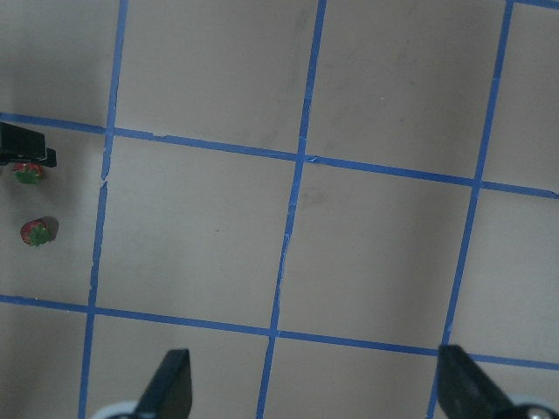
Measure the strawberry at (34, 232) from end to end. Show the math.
Real size ≈ 3.1 cm
Edge pixels: (30, 222), (39, 244)
Size in the image = √((39 − 30)² + (244 − 222)²) = 24 px
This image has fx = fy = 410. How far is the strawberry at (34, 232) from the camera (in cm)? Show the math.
Depth = focal length × real size / size in the image = 410 × 3.1 / 24 = 53.0 cm
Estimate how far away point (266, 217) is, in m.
0.533
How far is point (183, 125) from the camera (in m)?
0.515
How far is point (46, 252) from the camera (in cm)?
53.1
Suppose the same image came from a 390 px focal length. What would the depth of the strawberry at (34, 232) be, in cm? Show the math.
Depth = focal length × real size / size in the image = 390 × 3.1 / 24 = 50.4 cm
